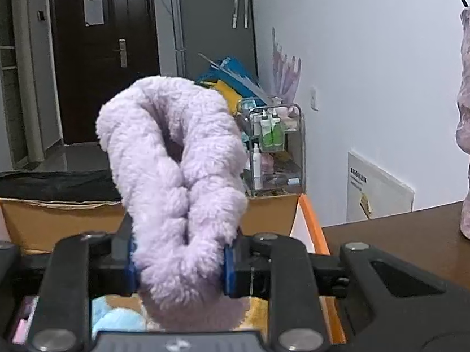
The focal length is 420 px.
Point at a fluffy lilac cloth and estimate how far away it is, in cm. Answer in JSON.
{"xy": [145, 140], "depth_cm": 13.4}
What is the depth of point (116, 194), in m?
1.082
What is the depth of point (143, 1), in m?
4.488
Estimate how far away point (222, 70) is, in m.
2.386
